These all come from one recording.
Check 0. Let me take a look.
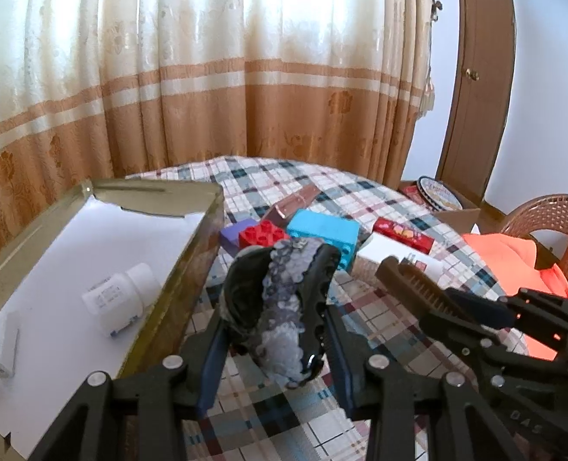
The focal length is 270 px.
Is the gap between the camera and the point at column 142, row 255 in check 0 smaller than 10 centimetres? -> no
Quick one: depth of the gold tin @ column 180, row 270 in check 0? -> 15.7 centimetres
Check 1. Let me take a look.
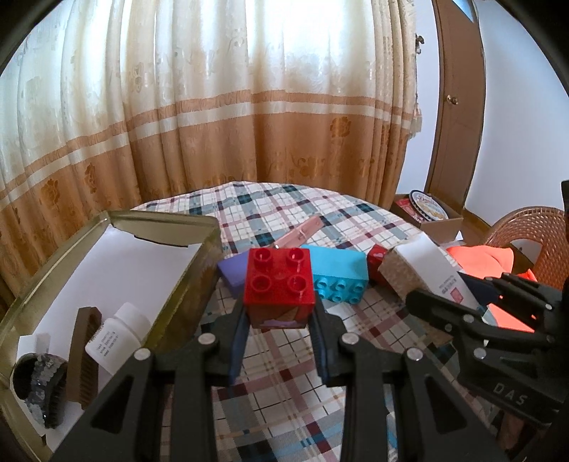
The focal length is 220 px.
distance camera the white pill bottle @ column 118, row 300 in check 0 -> 14.0 centimetres
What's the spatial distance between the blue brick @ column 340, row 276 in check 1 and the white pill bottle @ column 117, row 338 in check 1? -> 17.8 centimetres
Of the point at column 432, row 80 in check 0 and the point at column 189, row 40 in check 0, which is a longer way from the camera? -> the point at column 432, row 80 in check 0
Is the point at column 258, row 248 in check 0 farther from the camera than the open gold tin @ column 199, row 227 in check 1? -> no
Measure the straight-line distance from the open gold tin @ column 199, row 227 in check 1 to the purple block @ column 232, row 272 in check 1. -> 6.4 centimetres
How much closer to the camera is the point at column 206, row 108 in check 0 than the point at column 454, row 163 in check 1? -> 53.7 centimetres
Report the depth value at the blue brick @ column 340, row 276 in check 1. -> 17.3 centimetres
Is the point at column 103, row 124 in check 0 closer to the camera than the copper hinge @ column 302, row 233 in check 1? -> no
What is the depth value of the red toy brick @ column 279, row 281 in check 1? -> 9.6 centimetres
